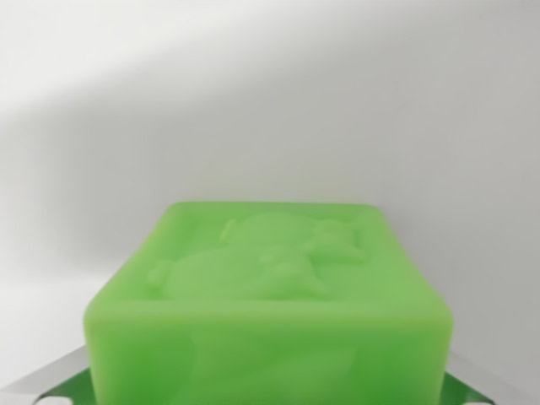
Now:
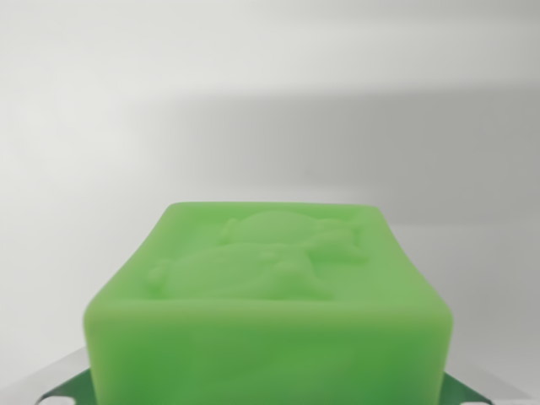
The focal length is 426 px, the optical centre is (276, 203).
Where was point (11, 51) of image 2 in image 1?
out of view
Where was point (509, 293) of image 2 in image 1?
out of view
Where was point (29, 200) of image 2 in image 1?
out of view
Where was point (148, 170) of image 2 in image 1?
out of view
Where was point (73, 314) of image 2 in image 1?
out of view
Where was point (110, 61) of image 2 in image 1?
out of view
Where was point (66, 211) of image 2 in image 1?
out of view
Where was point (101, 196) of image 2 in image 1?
out of view
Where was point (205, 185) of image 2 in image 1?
out of view
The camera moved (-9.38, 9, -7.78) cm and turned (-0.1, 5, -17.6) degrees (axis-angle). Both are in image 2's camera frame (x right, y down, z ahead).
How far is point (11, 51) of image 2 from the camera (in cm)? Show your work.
Same point in image 1: out of view, so can't triangulate
Estimated depth ≈ 19.7 cm
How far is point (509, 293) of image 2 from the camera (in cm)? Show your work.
Same point in image 1: out of view, so can't triangulate
Estimated depth ≈ 23.2 cm
